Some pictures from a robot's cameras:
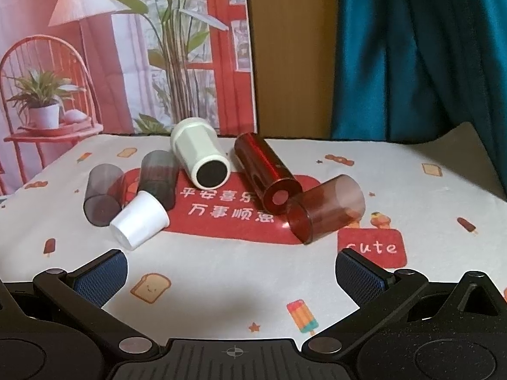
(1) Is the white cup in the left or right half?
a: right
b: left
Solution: b
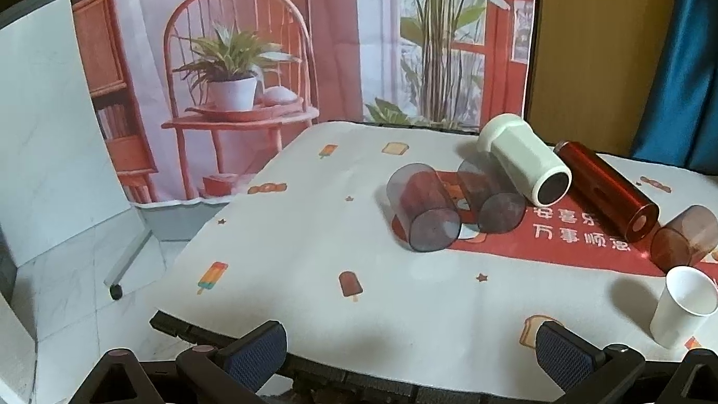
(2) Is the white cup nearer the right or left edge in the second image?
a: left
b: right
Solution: b
